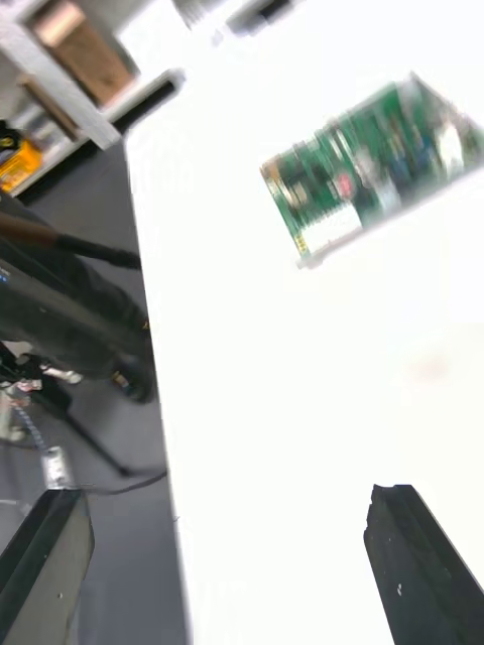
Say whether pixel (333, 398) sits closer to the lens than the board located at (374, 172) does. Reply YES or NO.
NO.

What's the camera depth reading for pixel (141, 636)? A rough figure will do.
1186 mm from the camera.

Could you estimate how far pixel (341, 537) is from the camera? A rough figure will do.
Looks like 388 mm.

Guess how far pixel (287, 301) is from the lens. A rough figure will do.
542 mm from the camera.

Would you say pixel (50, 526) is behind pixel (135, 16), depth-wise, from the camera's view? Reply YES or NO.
NO.

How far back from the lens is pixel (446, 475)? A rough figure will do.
Estimated at 370 mm.

